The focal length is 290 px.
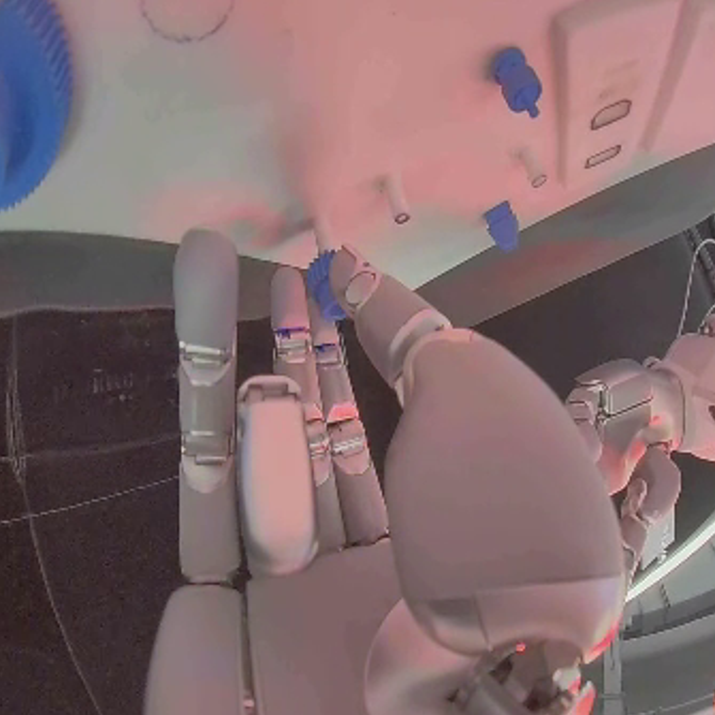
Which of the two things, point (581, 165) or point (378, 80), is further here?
point (581, 165)

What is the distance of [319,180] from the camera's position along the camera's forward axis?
0.399 feet

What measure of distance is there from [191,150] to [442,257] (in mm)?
206

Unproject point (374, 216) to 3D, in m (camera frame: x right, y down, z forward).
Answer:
(0.009, -0.066, 0.160)

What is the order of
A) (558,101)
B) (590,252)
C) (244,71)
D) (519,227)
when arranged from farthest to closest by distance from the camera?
(590,252)
(519,227)
(558,101)
(244,71)

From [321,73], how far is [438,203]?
0.349 feet

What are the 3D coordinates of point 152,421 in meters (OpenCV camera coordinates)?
(-0.451, 0.105, 0.542)

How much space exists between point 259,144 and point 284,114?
14mm

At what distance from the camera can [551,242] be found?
0.872 feet

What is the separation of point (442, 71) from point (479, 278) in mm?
271

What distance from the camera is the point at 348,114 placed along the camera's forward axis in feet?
0.306

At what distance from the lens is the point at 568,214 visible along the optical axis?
208mm

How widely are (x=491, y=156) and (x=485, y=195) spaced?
3.7cm

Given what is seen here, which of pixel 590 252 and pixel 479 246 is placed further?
pixel 590 252

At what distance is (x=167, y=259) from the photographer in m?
0.131

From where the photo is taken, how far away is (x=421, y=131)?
10.8 cm

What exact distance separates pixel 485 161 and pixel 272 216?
114 millimetres

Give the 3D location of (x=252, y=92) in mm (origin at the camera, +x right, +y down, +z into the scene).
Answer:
(-35, -67, 75)

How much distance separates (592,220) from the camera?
228 mm

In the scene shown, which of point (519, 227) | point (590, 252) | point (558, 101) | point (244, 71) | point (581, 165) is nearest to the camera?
point (244, 71)

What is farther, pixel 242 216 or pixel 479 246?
pixel 479 246

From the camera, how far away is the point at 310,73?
0.075m

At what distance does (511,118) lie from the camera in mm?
105
